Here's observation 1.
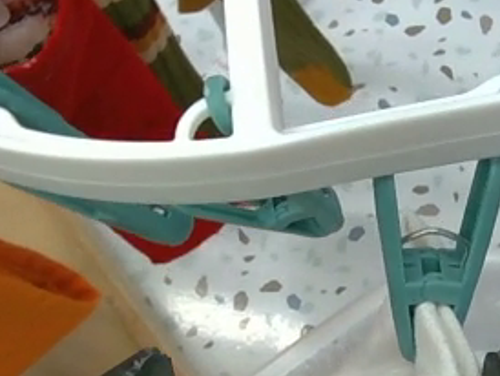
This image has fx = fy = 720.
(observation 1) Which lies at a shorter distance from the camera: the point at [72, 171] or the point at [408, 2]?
point at [72, 171]
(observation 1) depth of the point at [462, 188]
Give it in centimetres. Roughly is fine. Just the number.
62
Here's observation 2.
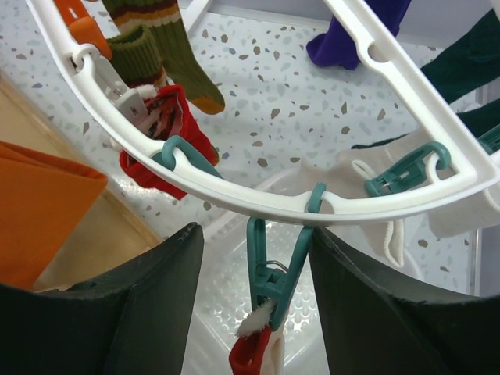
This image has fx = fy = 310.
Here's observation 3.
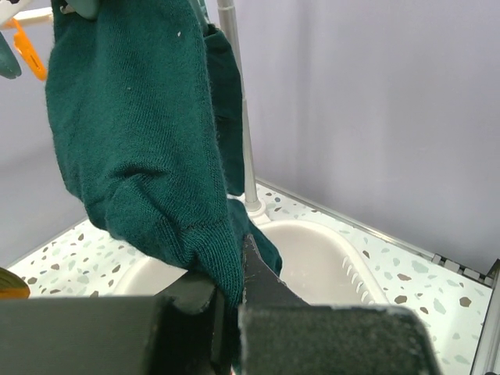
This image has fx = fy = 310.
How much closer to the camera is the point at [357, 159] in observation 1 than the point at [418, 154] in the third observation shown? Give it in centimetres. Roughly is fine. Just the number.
35
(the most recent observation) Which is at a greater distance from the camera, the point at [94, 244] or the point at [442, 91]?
point at [94, 244]
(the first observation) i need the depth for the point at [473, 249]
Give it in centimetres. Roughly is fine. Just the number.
14
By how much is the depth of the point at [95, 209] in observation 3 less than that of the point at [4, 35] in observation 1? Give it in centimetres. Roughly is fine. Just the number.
23
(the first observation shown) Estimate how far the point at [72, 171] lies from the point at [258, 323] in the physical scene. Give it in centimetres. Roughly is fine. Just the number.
50
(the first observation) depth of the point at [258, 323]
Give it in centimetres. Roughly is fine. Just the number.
63
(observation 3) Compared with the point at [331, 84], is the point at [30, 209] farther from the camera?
yes
